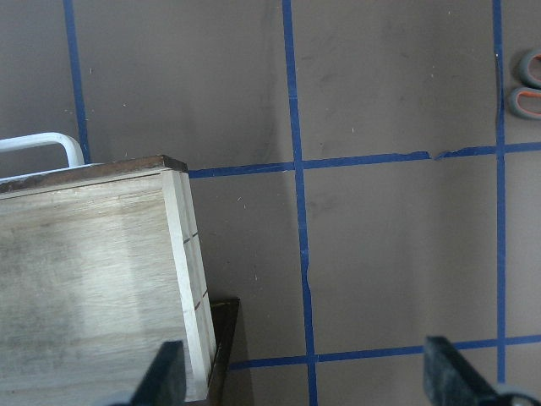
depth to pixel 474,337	19 in
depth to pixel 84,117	18 in
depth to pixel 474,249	19 in
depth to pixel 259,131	18 in
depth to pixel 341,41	17 in
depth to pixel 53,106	18 in
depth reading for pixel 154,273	14 in
